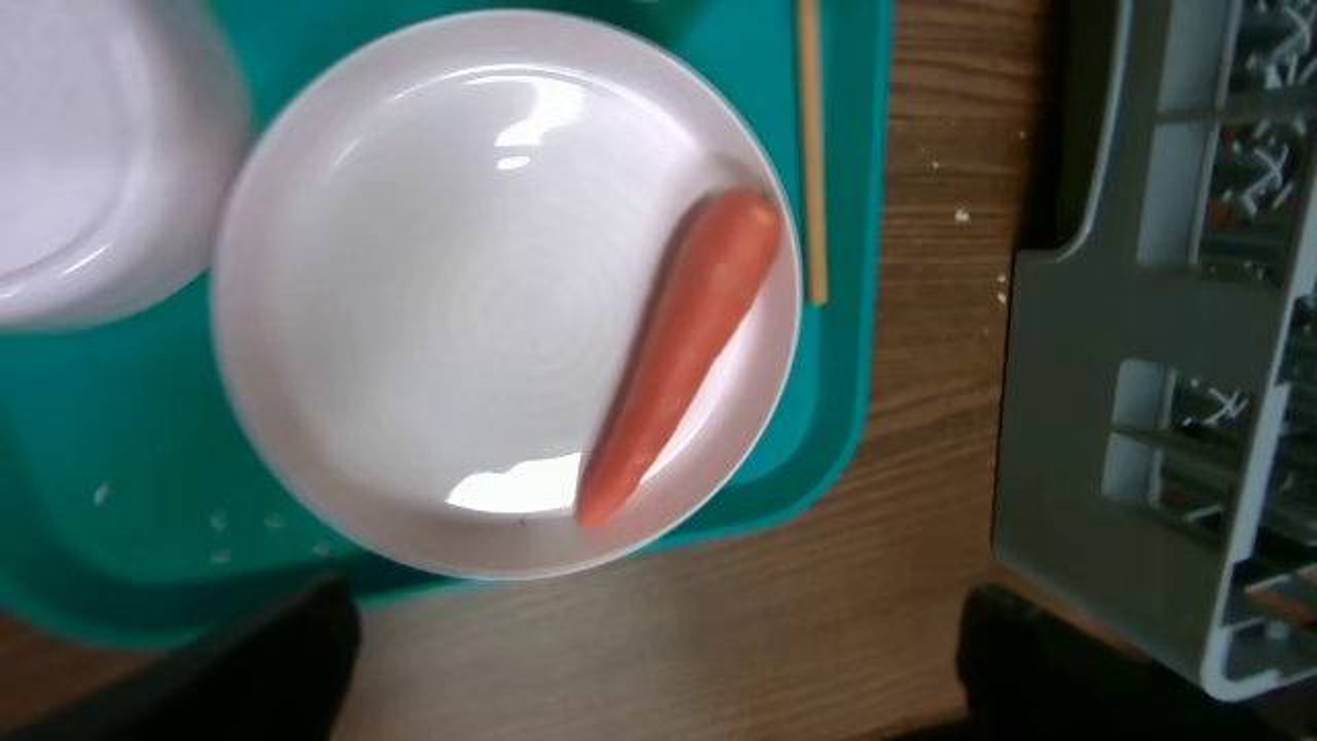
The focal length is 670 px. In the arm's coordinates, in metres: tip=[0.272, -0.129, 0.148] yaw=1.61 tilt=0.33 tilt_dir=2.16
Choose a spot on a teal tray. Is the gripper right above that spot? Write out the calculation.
Teal tray: pixel (157, 536)
Going straight down, the gripper lands at: (534, 349)
Offset right in the picture ~ -0.127 m
Offset up in the picture ~ -0.057 m
Picture right, in the arm's axes = (cos(yaw), sin(yaw)) = (cos(1.61), sin(1.61)) = (-0.039, 0.999)
Picture up, in the arm's axes = (-sin(yaw), cos(yaw)) = (-0.999, -0.039)
Move = offset right * picture right + offset up * picture up = -0.127 * (-0.039, 0.999) + (-0.057) * (-0.999, -0.039) = (0.062, -0.125) m
New position = tip + move = (0.272, -0.129) + (0.062, -0.125) = (0.334, -0.254) m
Distance to move = sqrt(0.062**2 + (-0.125)**2) = 0.140 m
Lined up (within 0.02 m)? 0.140 >= 0.02, so no
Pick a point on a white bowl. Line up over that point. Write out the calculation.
White bowl: pixel (474, 182)
Going straight down, the gripper lands at: (534, 349)
Offset right in the picture ~ -0.018 m
Offset up in the picture ~ 0.057 m
Picture right, in the arm's axes = (cos(yaw), sin(yaw)) = (cos(1.61), sin(1.61)) = (-0.039, 0.999)
Picture up, in the arm's axes = (-sin(yaw), cos(yaw)) = (-0.999, -0.039)
Move = offset right * picture right + offset up * picture up = -0.018 * (-0.039, 0.999) + 0.057 * (-0.999, -0.039) = (-0.056, -0.020) m
New position = tip + move = (0.272, -0.129) + (-0.056, -0.020) = (0.216, -0.149) m
Distance to move = sqrt((-0.056)**2 + (-0.020)**2) = 0.059 m
Lined up to begin with (within 0.02 m)? 0.059 >= 0.02, so no
